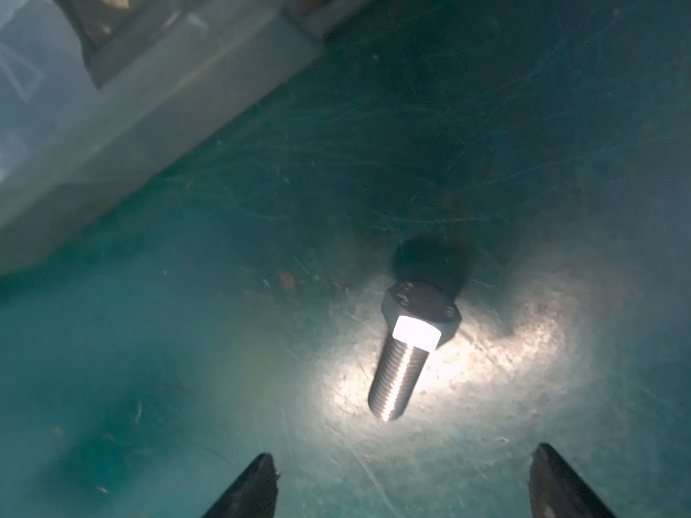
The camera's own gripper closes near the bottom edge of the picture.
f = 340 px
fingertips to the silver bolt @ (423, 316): 46 mm
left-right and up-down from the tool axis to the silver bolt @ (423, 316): right: 7 mm, then up: 33 mm
